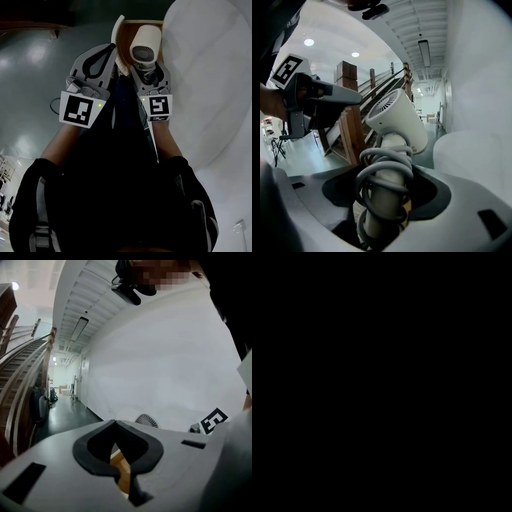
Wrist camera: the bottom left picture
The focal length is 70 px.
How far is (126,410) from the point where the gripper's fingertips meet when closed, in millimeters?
1082

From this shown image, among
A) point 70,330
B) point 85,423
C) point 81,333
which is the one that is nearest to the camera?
point 85,423

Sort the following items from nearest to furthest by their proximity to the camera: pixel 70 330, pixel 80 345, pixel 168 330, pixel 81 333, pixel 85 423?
pixel 168 330 → pixel 85 423 → pixel 70 330 → pixel 81 333 → pixel 80 345

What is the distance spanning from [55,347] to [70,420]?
3500 millimetres

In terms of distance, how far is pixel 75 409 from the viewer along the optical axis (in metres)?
1.950

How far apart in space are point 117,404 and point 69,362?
15.041 ft

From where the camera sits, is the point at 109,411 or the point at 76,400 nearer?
the point at 109,411

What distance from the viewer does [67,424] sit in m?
1.168

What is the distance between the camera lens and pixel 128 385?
3.720 ft

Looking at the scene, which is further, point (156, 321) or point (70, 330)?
point (70, 330)

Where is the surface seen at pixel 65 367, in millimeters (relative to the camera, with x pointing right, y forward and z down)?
(-3988, 3909, -1287)

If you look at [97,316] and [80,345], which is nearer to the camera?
[97,316]

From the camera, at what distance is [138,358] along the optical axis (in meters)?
1.032

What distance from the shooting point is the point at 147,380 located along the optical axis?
936 mm

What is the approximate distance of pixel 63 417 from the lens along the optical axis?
1370mm

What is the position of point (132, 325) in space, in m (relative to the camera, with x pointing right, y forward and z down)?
(0.140, 1.100, -1.068)

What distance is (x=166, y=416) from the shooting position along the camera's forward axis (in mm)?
755

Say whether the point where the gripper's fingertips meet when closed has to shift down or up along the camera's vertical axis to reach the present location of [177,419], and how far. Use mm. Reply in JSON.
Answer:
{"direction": "down", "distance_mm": 293}

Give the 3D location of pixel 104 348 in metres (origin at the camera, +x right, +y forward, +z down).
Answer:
(-0.521, 1.656, -0.936)

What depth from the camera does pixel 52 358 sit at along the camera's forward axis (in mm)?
3067

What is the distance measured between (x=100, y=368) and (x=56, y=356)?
160.94 inches

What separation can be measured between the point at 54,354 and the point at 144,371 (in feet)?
16.546

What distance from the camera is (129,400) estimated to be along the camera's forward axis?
111.1 cm

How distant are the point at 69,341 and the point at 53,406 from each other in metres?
2.603

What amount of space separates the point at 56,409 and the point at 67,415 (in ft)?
1.897

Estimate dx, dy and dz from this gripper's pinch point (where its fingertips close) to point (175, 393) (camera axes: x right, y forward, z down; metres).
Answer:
(0.522, 0.604, 0.027)

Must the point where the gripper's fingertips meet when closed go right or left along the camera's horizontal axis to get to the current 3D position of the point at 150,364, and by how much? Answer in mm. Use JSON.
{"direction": "right", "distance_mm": 320}
